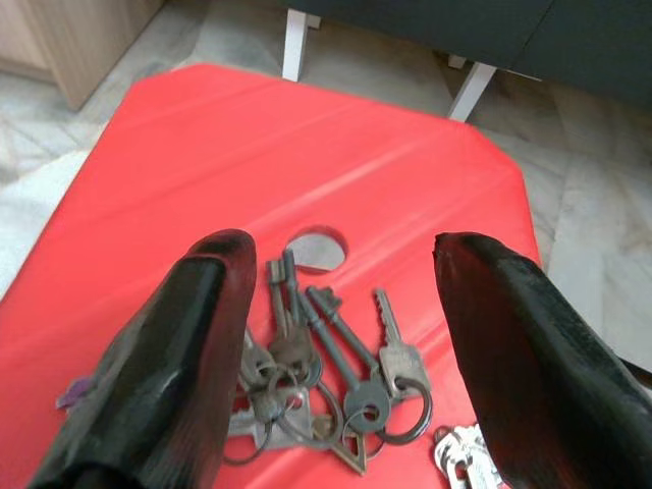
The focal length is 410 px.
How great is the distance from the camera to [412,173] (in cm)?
25.9

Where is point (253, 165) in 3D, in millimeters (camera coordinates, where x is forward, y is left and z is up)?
(241, 42, 44)

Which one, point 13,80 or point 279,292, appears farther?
point 13,80

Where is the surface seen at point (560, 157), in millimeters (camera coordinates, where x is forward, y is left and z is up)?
(1016, -588, 210)

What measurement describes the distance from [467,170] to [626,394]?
233mm

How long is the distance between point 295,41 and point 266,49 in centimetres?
25.4

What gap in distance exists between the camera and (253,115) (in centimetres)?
26.5

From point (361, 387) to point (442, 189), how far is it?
13.8 centimetres

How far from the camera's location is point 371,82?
100.3cm

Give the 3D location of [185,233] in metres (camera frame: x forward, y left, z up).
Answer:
(0.208, 0.070, 0.004)

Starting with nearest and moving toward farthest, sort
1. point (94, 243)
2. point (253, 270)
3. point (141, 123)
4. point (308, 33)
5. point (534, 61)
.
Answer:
point (253, 270) < point (94, 243) < point (141, 123) < point (534, 61) < point (308, 33)

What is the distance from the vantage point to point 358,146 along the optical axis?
26.5 centimetres

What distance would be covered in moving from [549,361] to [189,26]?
1.180 meters

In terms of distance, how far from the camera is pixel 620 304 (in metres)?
0.816

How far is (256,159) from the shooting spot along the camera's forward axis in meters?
0.244

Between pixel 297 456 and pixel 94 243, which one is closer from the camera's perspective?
pixel 297 456

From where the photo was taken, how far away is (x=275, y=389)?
0.166 metres

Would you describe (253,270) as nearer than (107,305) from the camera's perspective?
Yes

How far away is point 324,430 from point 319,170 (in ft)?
0.473

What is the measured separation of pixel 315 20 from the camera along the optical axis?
3.301ft

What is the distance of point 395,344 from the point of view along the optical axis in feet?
0.627

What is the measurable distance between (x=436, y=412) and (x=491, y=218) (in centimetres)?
12.6

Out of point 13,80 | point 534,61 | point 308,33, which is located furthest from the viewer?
point 308,33
